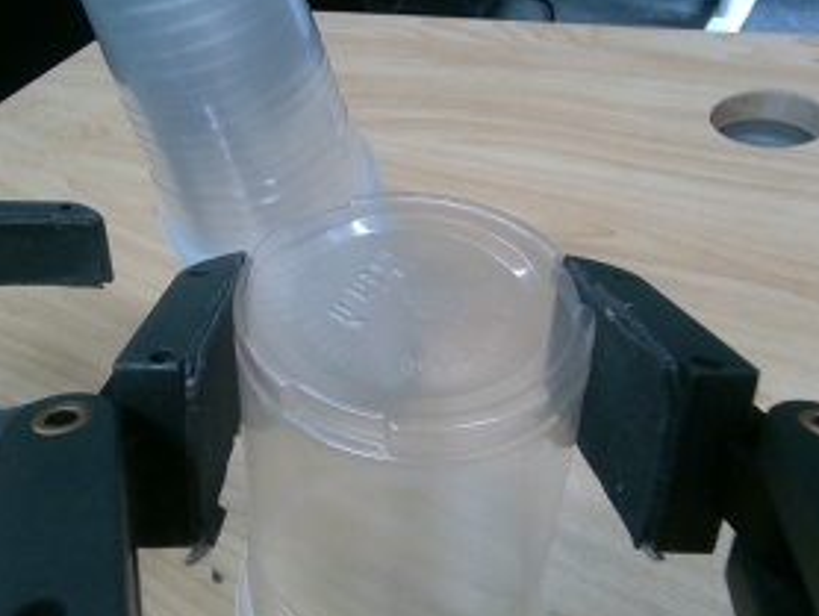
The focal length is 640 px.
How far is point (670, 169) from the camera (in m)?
0.300
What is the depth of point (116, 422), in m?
0.067
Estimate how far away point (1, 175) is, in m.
0.451
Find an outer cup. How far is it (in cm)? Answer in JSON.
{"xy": [413, 325], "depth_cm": 9.1}
